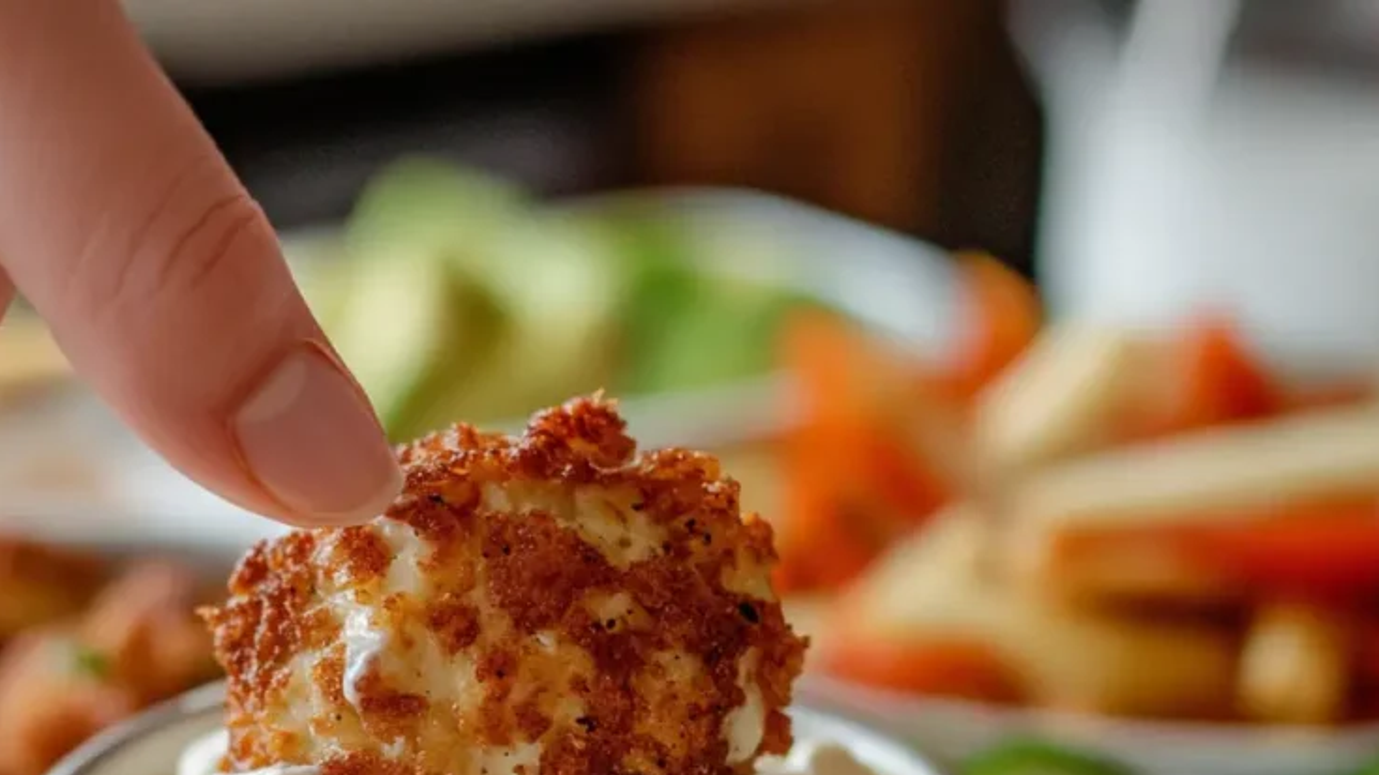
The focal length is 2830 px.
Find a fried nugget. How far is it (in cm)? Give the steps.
Position in the image: (516, 635)
Edges: (229, 674), (775, 607)
Size in pixels = sqrt((775 - 229)**2 + (674 - 607)**2) = 550 px
Real size ~ 4.2 cm
Distance = focal length * real size / size in pixels = 2830 * 4.2 / 550 = 21.6 cm
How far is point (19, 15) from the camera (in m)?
0.192
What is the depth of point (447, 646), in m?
0.214
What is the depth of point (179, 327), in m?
0.194
